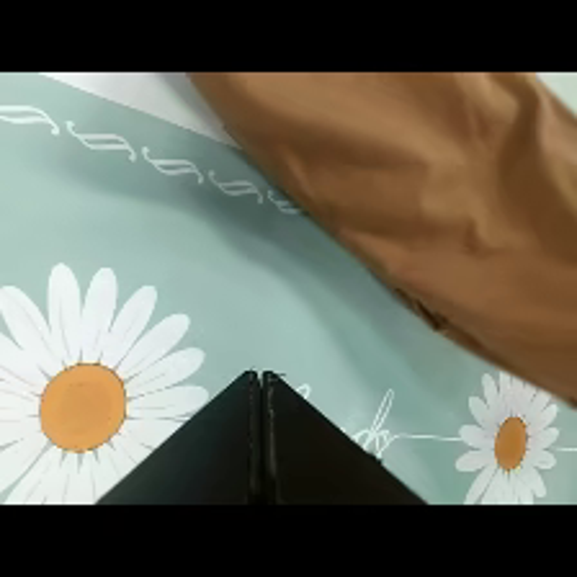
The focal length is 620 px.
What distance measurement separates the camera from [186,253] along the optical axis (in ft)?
0.950

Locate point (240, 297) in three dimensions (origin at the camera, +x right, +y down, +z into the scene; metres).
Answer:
(-0.014, -0.001, 0.307)

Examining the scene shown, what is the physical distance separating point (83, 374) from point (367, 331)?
0.165m

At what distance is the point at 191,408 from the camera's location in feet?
0.958

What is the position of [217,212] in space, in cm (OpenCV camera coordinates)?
(-2.5, -4.2, 29.9)

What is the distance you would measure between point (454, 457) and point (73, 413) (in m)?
0.255

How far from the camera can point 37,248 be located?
0.251 m

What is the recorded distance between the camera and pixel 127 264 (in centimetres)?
27.3

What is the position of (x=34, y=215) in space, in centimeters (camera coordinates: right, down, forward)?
(-9.5, -3.4, 25.0)

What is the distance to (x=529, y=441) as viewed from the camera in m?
0.451

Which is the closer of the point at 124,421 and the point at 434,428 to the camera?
the point at 124,421

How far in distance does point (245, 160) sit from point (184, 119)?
0.123 feet

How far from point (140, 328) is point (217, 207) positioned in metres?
0.070

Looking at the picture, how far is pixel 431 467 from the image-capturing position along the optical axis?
39.0 cm

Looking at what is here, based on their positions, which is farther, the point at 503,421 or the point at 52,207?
the point at 503,421

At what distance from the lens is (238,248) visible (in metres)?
0.306

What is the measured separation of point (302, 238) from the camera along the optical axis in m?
0.329

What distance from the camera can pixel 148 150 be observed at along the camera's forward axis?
27.8cm

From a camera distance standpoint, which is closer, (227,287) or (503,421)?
(227,287)

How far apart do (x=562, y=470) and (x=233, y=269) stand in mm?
333

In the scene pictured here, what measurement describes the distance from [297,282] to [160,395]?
3.73 inches
